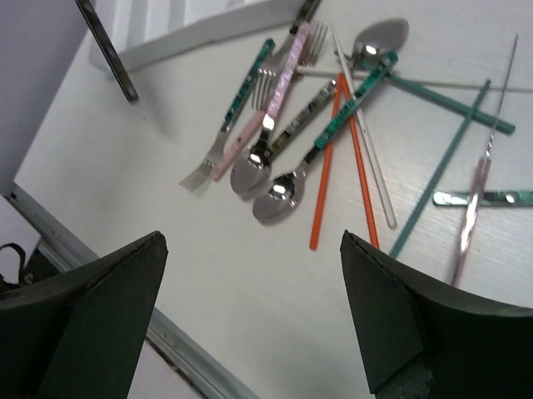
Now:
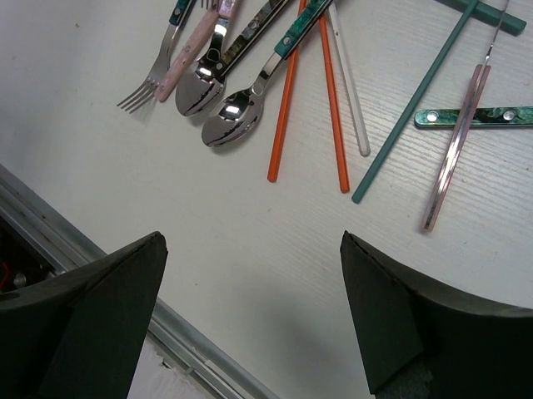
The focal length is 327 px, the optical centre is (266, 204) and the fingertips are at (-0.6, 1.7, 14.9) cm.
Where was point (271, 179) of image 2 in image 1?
[312, 247]
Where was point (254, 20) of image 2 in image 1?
[296, 119]
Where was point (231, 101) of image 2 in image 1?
[278, 182]
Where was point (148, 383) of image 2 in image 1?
out of view
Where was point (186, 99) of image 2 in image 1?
[239, 180]
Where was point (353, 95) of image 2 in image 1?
[380, 179]
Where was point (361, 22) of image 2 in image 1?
[383, 122]
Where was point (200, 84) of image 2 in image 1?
[251, 168]
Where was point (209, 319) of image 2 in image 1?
[246, 367]
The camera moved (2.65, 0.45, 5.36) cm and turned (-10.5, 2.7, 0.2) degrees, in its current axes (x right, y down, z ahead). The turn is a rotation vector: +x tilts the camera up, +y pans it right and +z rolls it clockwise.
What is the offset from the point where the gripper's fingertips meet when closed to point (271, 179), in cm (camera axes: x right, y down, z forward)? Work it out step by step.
Same point in image 1: (312, 247)
Lens distortion: small
With the camera's turn undone = (312, 247) rotated by (10.5, -2.7, -0.2) degrees = (296, 187)
Parallax in x = 296 - 271 = 25 px
Pixels from centre = 296 - 266 = 30 px
Depth = (focal length * move right - pixels from centre * move ahead) / parallax = (327 * 2.65 - 30 * 5.36) / 25 = (866.55 - 160.8) / 25 = 705.75 / 25 = 28.2 cm
Right of the camera = (x - centre x) * depth / focal length = (271 - 266) * 28.2 / 327 = 0.4 cm
Down from the camera = (y - centre y) * depth / focal length = (179 - 204) * 28.2 / 327 = -2.2 cm
From the fingertips = (right, down, depth) - fingertips = (0.4, -2.2, 28.2) - (-0.6, 1.7, 14.9) = (1.0, -3.9, 13.3) cm
Is that point where the fingertips would close? no
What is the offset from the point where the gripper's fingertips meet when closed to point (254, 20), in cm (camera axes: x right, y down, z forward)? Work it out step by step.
Same point in image 1: (296, 119)
Lens distortion: small, but the shift is too small to rely on once the turn is undone
Depth ≈ 28.3 cm
Right of the camera ≈ -1.1 cm
Down from the camera ≈ -16.1 cm
From the fingertips = (right, down, depth) - fingertips = (-1.1, -16.1, 28.3) - (-0.6, 1.7, 14.9) = (-0.5, -17.8, 13.4) cm
Is that point where the fingertips would close? no
